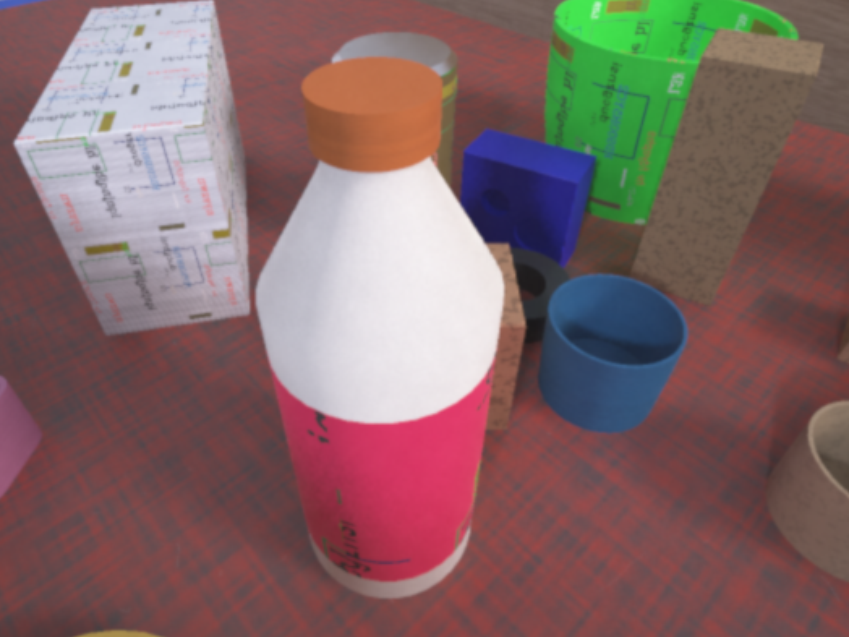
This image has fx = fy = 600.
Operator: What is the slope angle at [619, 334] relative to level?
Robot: 87°
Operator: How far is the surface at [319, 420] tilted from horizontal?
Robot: 90°
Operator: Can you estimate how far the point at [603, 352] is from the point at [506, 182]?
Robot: 10.8 cm
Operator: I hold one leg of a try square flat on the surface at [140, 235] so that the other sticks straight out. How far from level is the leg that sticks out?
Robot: 0°
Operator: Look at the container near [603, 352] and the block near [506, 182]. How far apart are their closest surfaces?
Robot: 5.2 cm
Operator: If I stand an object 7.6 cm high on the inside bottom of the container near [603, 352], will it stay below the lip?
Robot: No
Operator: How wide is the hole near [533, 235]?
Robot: 2.4 cm
